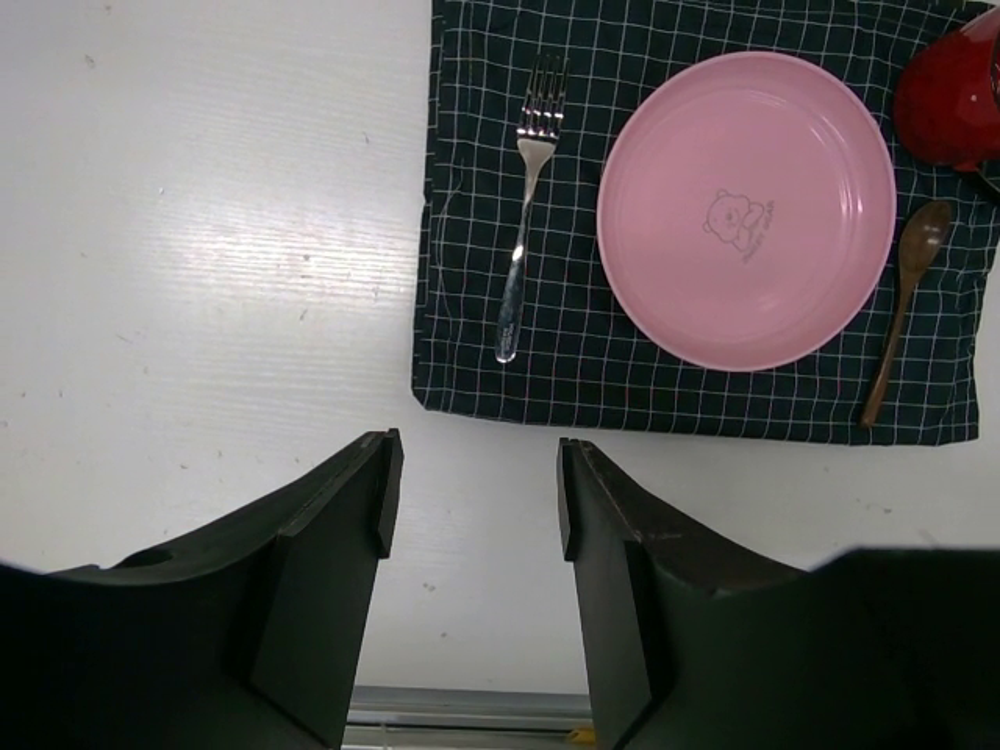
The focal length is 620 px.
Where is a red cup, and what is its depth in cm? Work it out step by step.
Pixel: (953, 94)
Opposite edges: (946, 33), (946, 166)
Apparent size = 166 - 33 = 133 px
Real size ≈ 8.0 cm
Distance = focal length × real size / apparent size = 620 × 8.0 / 133 = 37.3 cm
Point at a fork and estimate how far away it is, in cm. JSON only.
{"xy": [527, 202], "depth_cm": 39.3}
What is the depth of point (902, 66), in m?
0.397
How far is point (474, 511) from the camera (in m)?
0.439
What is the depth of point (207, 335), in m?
0.401
